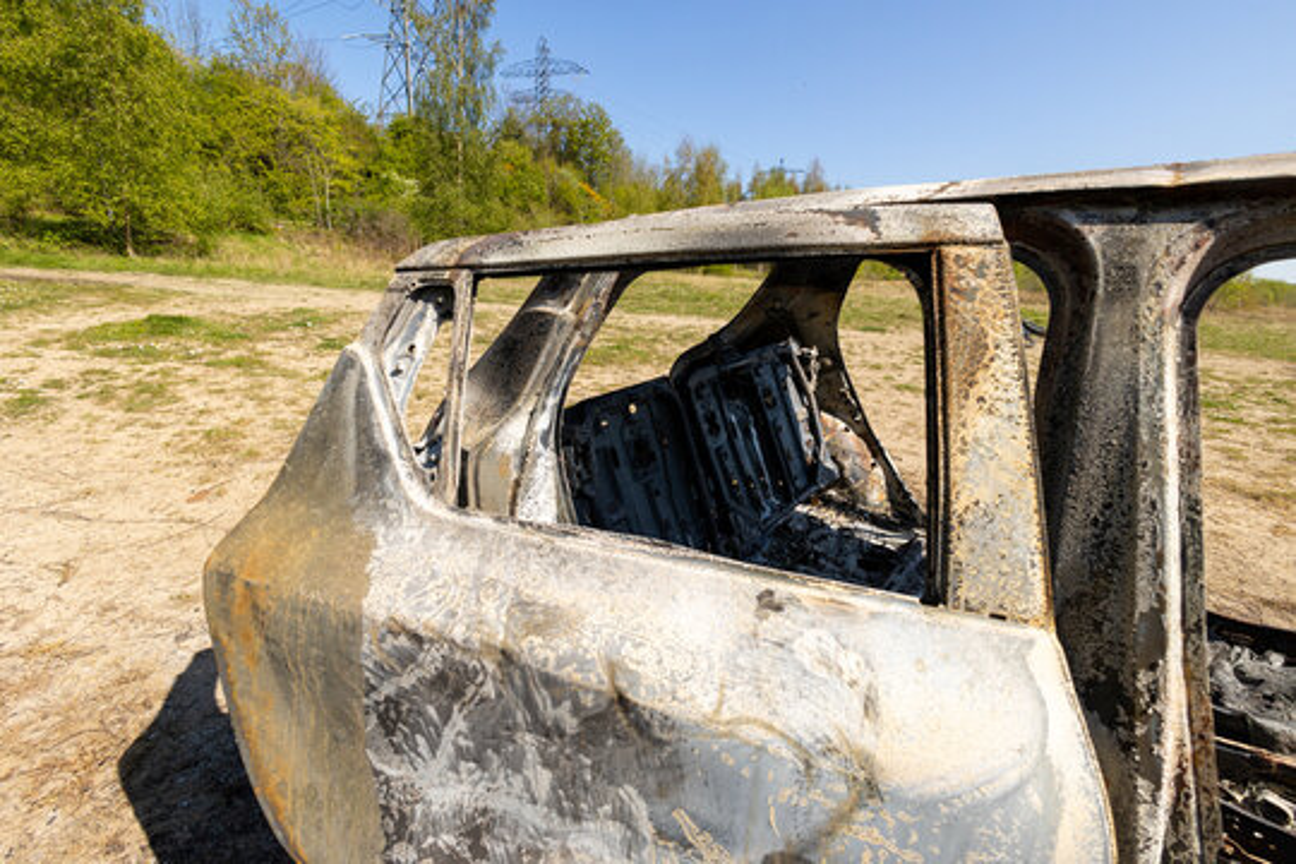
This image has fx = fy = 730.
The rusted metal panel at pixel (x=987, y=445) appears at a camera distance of 86.0 cm.
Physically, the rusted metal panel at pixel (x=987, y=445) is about 43.0 cm in length.
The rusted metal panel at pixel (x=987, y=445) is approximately 10.8 cm in width.
